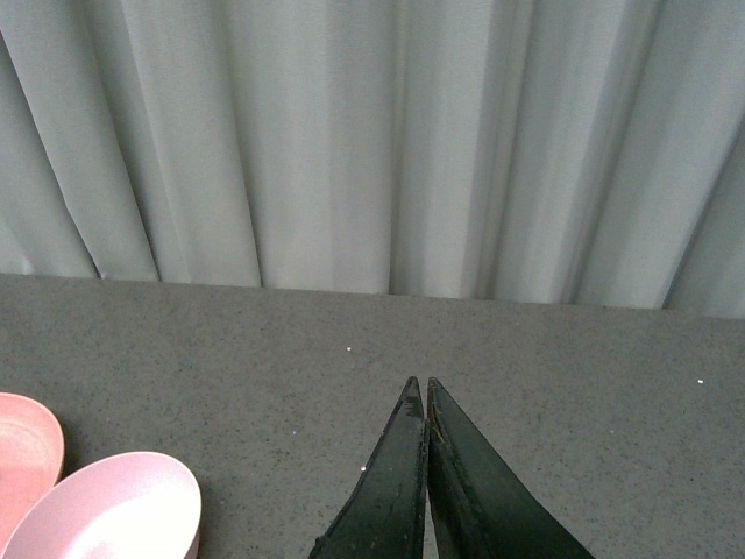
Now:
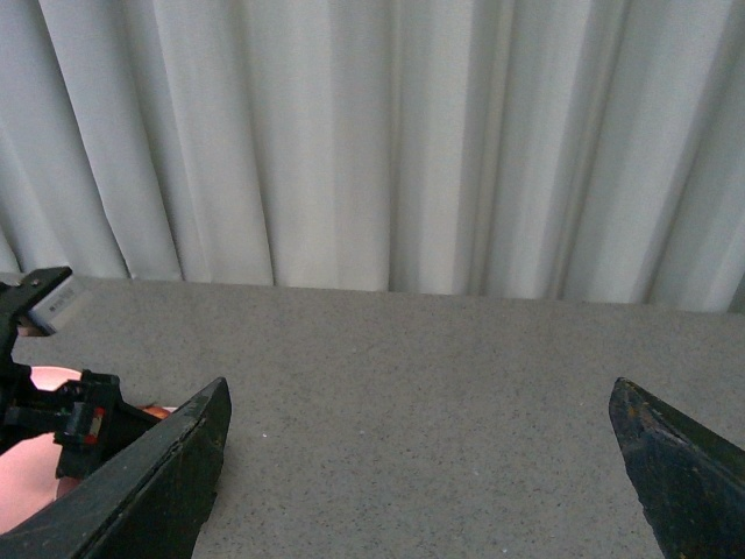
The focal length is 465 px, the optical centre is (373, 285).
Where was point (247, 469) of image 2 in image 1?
[231, 520]
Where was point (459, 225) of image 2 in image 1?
[469, 222]
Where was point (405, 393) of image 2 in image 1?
hidden
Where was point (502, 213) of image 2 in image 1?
[516, 209]
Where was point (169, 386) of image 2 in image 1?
[141, 411]
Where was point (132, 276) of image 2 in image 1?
[101, 276]
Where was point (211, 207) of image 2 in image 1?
[189, 201]
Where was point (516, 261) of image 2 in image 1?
[530, 262]
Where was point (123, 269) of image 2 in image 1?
[91, 268]
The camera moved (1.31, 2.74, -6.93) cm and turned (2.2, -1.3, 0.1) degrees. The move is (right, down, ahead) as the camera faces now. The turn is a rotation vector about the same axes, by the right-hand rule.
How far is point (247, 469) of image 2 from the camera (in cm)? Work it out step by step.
Match in image 1: (231, 520)
Lens distortion: small
Corrected for the turn = (231, 520) rotated by (-2.2, 1.3, -0.1) degrees = (240, 541)
Shift in y = 541 − 469 = 72 px
Pixels from centre = 541 − 285 = 256 px
Depth = (focal length × move down − pixels from centre × move ahead) / shift = (465 × 2.74 − 256 × (-6.93)) / 72 = (1274.1 − (-1774.08)) / 72 = 3048.18 / 72 = 42.3 cm
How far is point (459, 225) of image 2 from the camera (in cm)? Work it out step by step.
Match in image 1: (469, 222)
Lens distortion: small
Corrected for the turn = (469, 222) rotated by (-2.2, 1.3, -0.1) degrees = (480, 240)
Shift in x = 480 − 459 = 21 px
Pixels from centre = 480 − 373 = 107 px
Depth = (focal length × move right − pixels from centre × move ahead) / shift = (465 × 1.31 − 107 × (-6.93)) / 21 = (609.15 − (-741.51)) / 21 = 1350.66 / 21 = 64.3 cm
